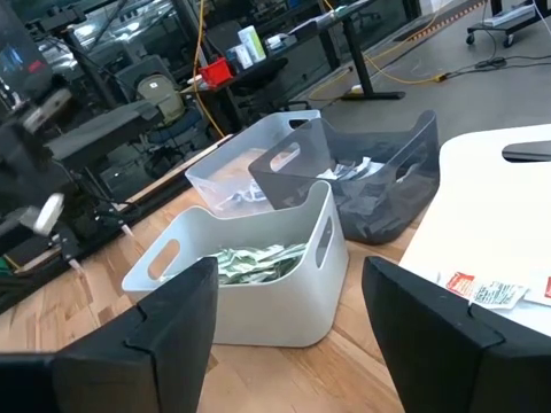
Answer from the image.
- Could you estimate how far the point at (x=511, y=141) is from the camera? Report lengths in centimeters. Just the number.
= 30.7
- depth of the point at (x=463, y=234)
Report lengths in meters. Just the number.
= 0.326
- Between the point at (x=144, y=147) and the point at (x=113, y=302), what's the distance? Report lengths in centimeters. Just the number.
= 316.6
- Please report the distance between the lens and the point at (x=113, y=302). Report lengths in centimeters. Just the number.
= 50.7
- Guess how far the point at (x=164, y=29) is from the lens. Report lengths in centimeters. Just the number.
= 376.8
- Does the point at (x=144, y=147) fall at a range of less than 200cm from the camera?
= No
